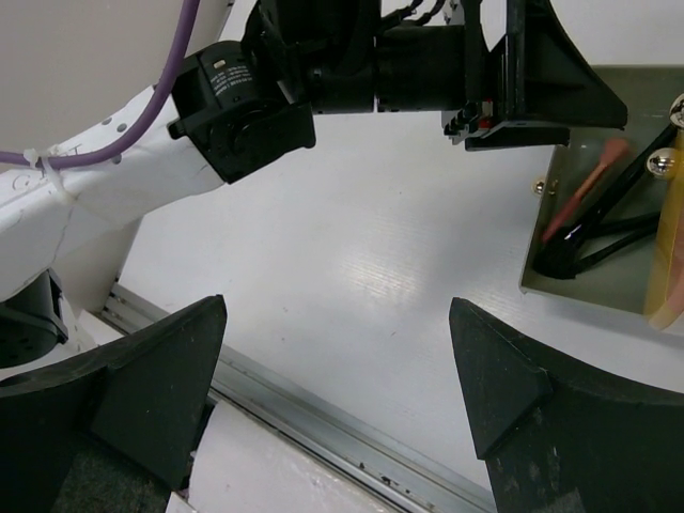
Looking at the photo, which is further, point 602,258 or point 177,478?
point 602,258

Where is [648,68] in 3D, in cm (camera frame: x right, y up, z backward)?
(25.6, 15.9, -35.7)

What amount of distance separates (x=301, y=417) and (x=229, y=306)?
204 millimetres

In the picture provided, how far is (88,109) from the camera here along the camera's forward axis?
72.1 centimetres

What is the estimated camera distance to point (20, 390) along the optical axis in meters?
0.066

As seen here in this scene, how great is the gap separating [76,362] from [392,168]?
1.654 ft

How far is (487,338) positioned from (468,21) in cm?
22.7

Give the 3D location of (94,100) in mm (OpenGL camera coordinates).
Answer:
(-450, 267, -726)

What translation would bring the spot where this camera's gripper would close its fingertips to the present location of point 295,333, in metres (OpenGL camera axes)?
(-0.070, -0.089, -0.418)

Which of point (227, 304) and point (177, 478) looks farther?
point (227, 304)

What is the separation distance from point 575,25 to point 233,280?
0.564 metres

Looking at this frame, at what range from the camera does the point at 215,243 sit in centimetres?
68.3

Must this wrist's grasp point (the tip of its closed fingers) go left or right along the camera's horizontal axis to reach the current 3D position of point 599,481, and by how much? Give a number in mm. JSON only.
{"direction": "right", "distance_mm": 43}

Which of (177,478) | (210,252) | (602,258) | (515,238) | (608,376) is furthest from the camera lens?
(210,252)

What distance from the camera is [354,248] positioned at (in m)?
0.555

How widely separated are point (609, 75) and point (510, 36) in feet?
0.660

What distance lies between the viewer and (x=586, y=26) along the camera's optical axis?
1.582 ft

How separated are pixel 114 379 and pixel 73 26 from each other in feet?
2.699

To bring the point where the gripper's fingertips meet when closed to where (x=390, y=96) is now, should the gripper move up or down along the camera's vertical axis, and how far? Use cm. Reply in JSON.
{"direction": "up", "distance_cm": 12.4}

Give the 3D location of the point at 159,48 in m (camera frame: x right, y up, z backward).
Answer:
(-0.366, 0.391, -0.793)

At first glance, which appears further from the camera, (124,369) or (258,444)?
(258,444)

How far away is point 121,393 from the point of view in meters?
0.083

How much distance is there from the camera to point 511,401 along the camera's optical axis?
0.091m

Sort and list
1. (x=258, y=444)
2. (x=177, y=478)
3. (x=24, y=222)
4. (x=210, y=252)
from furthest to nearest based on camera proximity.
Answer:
(x=210, y=252)
(x=258, y=444)
(x=24, y=222)
(x=177, y=478)

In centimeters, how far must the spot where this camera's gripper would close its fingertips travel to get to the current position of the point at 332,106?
17.3

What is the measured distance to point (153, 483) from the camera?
0.097 metres

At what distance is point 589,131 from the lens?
43.8cm
